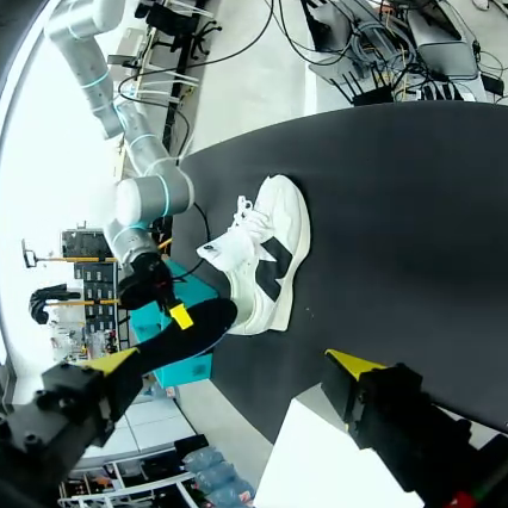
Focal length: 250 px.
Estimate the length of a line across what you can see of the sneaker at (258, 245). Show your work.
Real size ≈ 24.1 cm
Endpoints: (239, 197), (289, 321)
Apparent size = √((289 - 239)² + (321 - 197)²) = 134 px
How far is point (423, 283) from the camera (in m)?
0.248
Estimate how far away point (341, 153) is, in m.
0.344
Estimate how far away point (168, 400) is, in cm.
321.8
